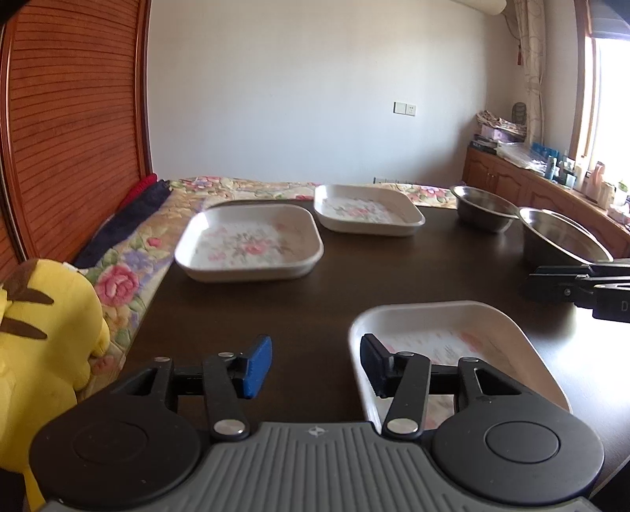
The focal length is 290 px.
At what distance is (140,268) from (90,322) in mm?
245

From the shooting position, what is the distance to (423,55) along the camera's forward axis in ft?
5.075

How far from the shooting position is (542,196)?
124.0 centimetres

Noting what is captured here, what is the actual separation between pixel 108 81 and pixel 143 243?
58.4 centimetres

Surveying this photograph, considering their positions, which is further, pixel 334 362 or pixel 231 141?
pixel 231 141

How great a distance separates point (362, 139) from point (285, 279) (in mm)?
1920

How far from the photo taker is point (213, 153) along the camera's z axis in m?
1.858

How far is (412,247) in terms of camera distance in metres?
0.332

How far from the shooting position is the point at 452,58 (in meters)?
1.544

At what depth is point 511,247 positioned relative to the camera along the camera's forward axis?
14.17 inches

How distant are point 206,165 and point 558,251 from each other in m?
2.098

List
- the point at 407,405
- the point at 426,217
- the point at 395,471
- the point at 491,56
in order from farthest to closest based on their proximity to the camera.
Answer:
the point at 491,56, the point at 426,217, the point at 407,405, the point at 395,471

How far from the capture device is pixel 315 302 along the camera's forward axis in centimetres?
24.4

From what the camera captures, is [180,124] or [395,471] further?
[180,124]

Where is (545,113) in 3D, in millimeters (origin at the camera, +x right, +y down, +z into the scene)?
(1603, -1125, 1353)

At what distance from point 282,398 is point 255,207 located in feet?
0.844

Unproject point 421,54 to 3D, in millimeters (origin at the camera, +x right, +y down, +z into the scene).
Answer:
(733, -1541, 1540)

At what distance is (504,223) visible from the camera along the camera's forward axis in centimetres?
37.8

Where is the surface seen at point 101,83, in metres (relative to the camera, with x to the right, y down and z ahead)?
(-0.667, -0.588, 0.572)

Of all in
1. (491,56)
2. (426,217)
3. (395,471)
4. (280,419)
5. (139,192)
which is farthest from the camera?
(491,56)

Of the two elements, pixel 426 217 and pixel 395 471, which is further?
pixel 426 217

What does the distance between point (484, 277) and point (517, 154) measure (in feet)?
5.854

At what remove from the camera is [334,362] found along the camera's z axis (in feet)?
0.631
